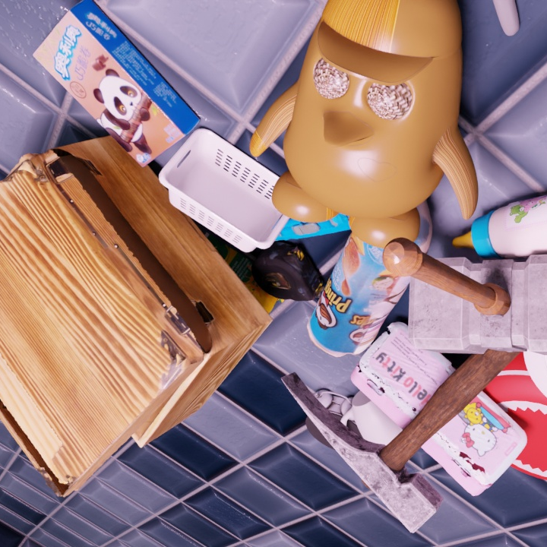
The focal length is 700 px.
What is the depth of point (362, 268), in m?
0.685
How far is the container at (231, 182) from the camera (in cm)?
72.2
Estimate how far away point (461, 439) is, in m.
0.742
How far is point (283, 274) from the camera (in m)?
0.779
